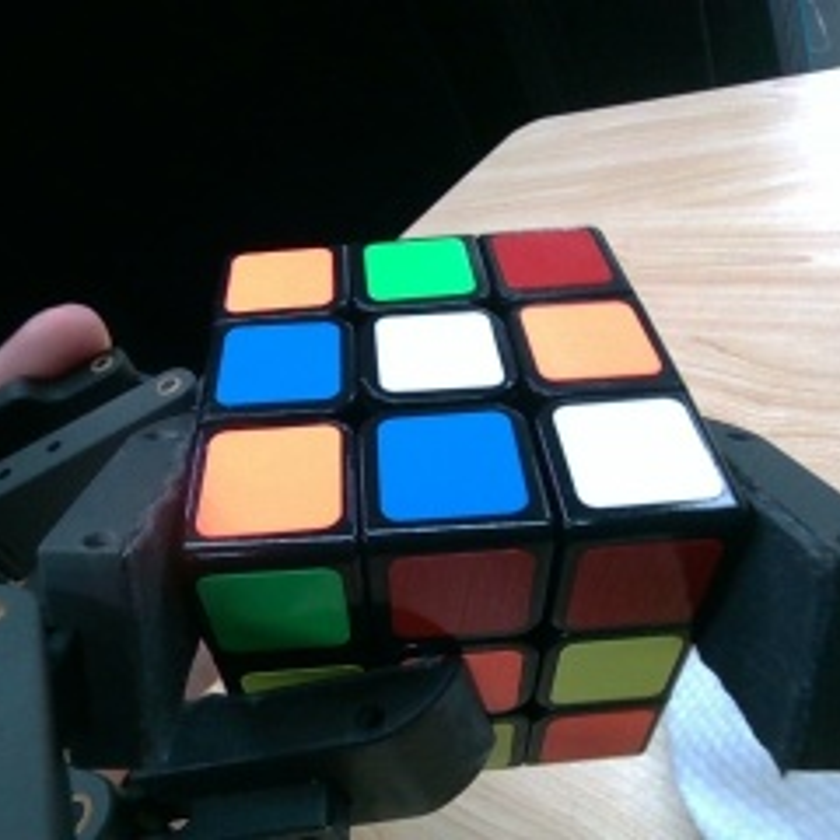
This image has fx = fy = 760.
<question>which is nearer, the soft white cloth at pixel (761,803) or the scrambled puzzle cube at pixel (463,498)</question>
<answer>Closer: the scrambled puzzle cube</answer>
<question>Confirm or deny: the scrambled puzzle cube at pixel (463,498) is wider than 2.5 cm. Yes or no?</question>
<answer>yes</answer>
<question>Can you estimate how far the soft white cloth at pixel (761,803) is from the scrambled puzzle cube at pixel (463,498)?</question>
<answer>~16.3 cm</answer>
